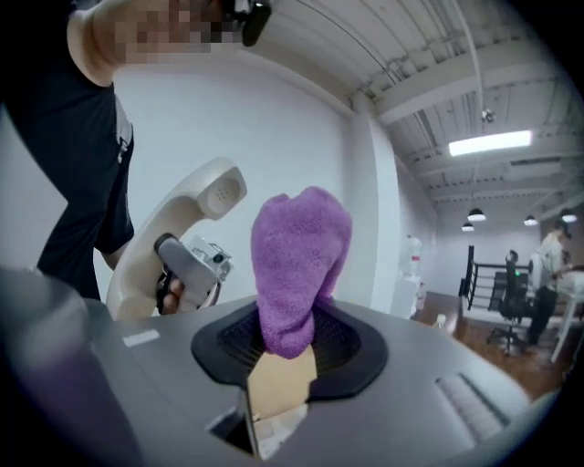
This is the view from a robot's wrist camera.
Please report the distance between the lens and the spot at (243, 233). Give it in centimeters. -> Depth: 75.6 centimeters.
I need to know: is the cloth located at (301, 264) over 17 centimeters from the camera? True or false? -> false
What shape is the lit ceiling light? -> It is a long, narrow rectangle.
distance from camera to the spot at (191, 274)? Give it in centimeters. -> Estimated at 11.7 centimeters.
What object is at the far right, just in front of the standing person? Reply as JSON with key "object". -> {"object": "table"}
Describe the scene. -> A fuzzy purple item stands upright in a black holder on a grey surface, in a white-walled room with an exposed ceiling. A person in dark clothing stands close by on the left, near a cream telephone handset and a hand-held device. In the background on the right, another person stands near an office chair and a table.
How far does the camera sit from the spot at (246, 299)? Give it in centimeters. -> Estimated at 9.1 centimeters.
